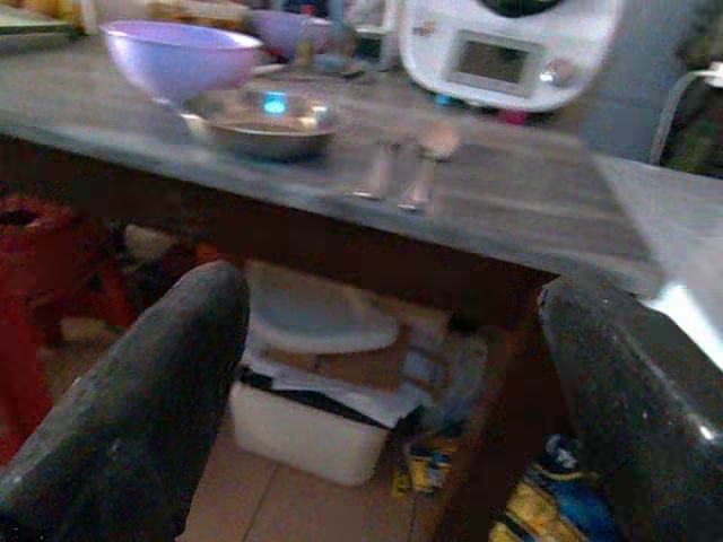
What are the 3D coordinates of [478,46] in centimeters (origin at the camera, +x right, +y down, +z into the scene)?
(16.9, -32.3, 66.8)

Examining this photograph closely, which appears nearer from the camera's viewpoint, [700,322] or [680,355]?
[680,355]

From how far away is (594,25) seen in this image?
636 mm

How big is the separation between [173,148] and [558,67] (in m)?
0.544

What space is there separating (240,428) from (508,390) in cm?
61.9

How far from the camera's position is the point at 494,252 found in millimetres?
332

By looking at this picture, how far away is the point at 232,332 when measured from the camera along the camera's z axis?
0.086m

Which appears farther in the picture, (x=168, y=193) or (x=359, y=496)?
(x=359, y=496)

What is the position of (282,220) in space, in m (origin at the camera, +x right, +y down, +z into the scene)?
(-0.064, -0.036, 0.365)

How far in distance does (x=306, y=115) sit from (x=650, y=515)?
434mm

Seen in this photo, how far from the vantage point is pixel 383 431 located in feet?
2.620

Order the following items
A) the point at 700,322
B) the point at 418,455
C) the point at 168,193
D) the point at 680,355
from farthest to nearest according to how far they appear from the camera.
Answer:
the point at 418,455 > the point at 168,193 > the point at 700,322 > the point at 680,355

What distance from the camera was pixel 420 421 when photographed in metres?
0.849

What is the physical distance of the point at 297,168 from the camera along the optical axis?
0.375 m

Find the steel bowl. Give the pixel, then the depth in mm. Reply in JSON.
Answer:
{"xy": [260, 120], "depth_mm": 441}

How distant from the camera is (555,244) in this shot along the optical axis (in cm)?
34.2

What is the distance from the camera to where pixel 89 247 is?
0.838 metres

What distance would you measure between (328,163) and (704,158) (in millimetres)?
741
